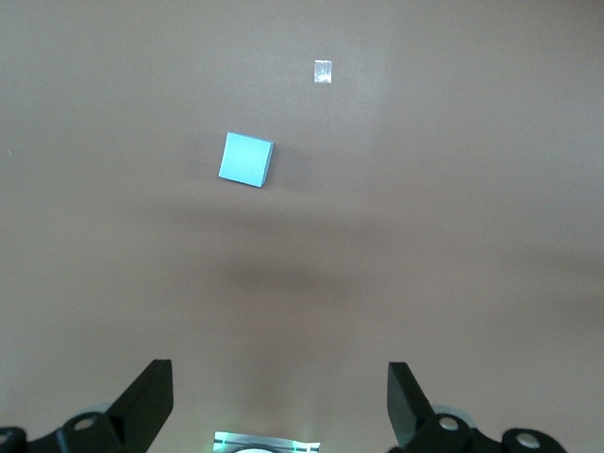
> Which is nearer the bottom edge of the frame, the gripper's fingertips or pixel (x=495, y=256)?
The gripper's fingertips are nearer the bottom of the frame than pixel (x=495, y=256).
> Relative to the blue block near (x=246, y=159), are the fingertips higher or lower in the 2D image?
The fingertips are lower in the 2D image.
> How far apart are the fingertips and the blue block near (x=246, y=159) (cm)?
It's 37.6 cm.
